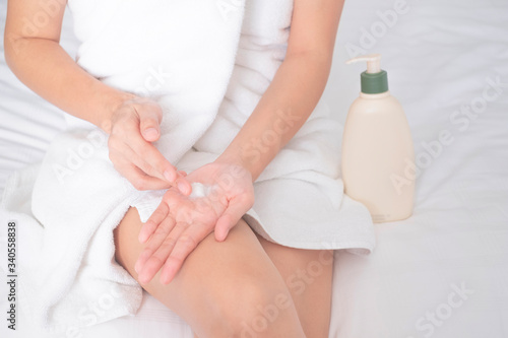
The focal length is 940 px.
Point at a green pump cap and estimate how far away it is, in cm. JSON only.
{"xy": [372, 74], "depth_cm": 113.3}
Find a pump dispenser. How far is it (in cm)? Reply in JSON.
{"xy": [379, 147], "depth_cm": 114.6}
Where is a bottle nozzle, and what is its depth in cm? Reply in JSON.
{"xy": [370, 62], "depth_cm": 113.0}
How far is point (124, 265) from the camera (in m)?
1.059
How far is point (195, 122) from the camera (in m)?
1.132
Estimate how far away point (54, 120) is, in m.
1.439
